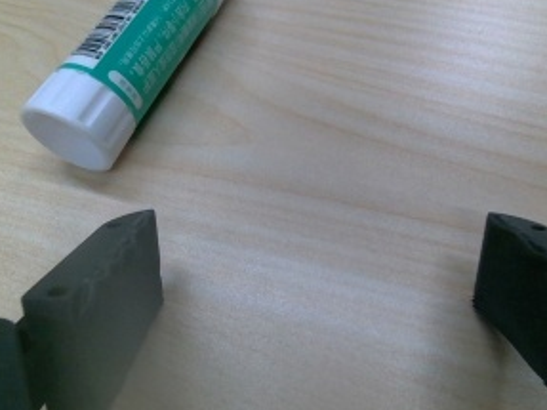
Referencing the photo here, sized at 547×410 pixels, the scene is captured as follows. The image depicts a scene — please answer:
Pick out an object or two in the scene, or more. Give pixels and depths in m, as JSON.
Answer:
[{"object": "glue stick", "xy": [134, 69], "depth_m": 0.117}]

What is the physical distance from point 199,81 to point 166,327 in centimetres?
8.4

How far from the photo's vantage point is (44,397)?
0.203ft

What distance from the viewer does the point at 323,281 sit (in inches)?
4.26

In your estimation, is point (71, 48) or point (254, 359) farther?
point (71, 48)

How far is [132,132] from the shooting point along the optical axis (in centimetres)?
12.3

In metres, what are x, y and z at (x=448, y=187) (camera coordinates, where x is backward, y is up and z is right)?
(-0.122, 0.005, 0.052)

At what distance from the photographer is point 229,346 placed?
0.329ft

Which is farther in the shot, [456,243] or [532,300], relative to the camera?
[456,243]

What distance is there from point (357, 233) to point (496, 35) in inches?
3.96

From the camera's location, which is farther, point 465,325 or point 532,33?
point 532,33

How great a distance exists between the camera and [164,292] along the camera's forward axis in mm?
107

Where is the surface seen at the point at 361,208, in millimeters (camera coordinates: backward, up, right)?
(-119, -1, 25)

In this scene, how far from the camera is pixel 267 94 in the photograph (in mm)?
141

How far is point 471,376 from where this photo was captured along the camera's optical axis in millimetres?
96

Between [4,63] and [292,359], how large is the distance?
0.468 feet

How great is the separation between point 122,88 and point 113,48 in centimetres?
1.1

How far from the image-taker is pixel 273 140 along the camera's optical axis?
131 millimetres
